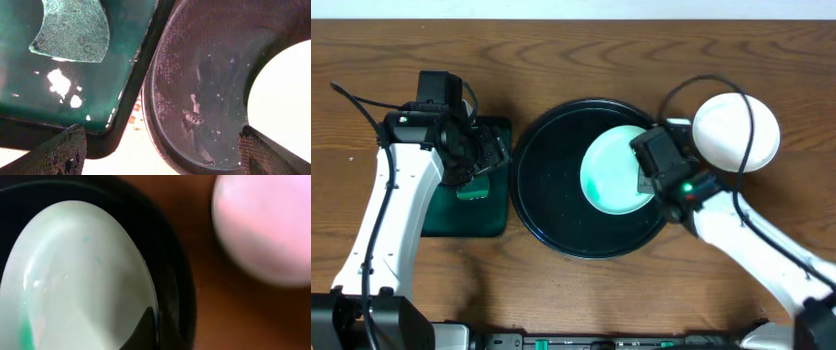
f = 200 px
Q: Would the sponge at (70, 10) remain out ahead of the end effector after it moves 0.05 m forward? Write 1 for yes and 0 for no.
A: 1
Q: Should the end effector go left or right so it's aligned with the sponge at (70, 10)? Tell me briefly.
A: Should be left.
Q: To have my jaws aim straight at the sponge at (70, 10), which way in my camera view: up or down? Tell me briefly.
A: Needs to go up.
